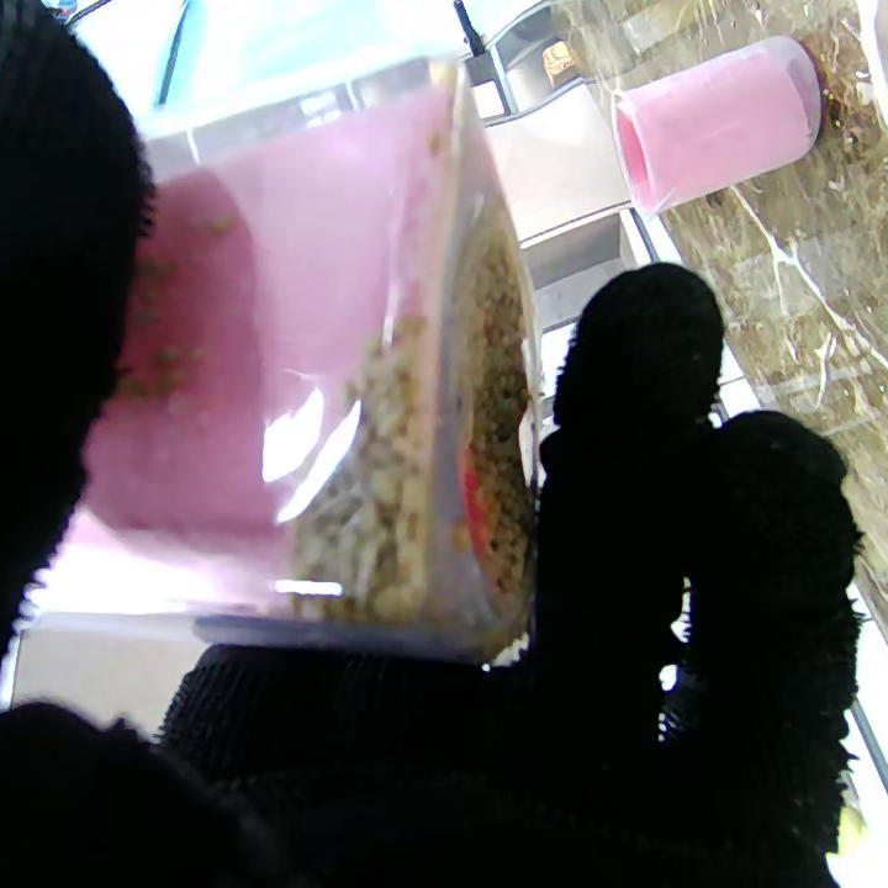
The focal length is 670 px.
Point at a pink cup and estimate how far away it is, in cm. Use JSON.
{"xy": [720, 121], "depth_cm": 30.4}
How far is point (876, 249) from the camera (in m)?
0.294
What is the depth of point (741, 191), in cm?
41.5
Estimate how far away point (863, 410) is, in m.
0.360
